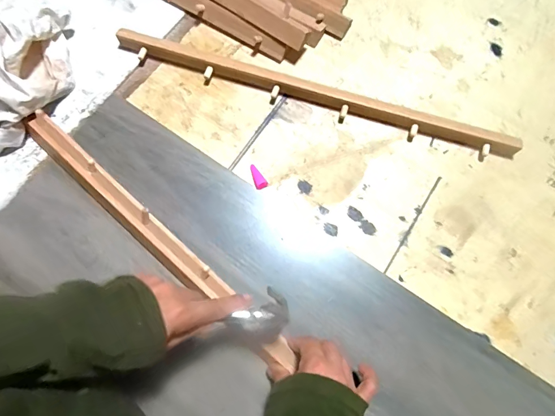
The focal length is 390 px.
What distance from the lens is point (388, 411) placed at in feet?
1.374

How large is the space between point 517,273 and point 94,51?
635mm

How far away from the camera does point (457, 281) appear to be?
471 mm

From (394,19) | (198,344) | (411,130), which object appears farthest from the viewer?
(394,19)

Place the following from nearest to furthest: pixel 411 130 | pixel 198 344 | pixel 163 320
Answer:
1. pixel 163 320
2. pixel 198 344
3. pixel 411 130

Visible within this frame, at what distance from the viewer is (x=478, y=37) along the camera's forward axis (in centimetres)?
56.3

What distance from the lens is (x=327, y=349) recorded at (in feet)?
1.308

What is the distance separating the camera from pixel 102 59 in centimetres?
54.5

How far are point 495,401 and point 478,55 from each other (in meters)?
0.457

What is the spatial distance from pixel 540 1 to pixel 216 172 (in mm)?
547

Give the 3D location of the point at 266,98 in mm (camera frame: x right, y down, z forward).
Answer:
(-16, -151, 535)

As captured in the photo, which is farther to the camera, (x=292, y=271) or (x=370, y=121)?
(x=370, y=121)

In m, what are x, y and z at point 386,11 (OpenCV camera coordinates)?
(0.162, -0.293, 0.576)

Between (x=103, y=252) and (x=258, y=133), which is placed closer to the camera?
(x=103, y=252)

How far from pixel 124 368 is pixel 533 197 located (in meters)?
0.513

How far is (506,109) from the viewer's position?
53.5cm

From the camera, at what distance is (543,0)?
1.902ft

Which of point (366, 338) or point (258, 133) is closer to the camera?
point (366, 338)

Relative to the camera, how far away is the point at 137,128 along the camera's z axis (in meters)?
0.521

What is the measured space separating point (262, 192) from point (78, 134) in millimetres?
260

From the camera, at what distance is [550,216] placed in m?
0.495

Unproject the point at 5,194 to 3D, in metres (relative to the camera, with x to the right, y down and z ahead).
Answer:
(-0.343, -0.018, 0.488)

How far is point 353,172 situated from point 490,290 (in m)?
0.219
